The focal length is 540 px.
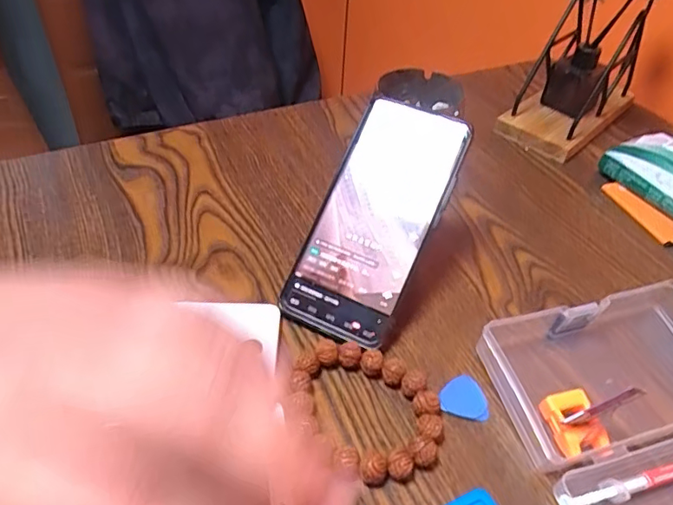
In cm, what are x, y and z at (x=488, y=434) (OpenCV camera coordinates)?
(8.7, 10.3, 30.7)

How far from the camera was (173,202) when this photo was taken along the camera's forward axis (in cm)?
45.6

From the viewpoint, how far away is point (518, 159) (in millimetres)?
522

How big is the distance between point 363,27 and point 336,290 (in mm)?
1044

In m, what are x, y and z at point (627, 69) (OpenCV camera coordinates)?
(0.306, -0.192, 0.568)

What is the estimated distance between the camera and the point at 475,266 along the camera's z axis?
40.5 centimetres

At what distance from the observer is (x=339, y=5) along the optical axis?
114.4 centimetres

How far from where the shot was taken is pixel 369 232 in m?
0.352

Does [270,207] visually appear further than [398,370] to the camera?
Yes

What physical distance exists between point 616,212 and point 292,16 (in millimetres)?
741

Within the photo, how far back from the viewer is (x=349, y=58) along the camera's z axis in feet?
4.190

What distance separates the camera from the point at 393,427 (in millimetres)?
307

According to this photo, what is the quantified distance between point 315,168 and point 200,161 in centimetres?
10.6

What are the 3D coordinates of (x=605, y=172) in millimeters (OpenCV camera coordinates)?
(248, -74, 496)

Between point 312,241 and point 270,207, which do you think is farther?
point 270,207

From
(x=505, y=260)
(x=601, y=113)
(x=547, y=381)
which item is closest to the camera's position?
(x=547, y=381)

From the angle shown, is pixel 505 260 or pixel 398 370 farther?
pixel 505 260

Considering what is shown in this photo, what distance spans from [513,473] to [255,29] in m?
0.863

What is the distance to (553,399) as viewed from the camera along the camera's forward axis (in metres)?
0.306

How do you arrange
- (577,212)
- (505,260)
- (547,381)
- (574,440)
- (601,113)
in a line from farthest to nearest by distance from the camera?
(601,113) > (577,212) > (505,260) > (547,381) > (574,440)

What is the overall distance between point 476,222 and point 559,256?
69 millimetres

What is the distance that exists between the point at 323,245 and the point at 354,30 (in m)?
0.999

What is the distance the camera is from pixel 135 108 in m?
0.945
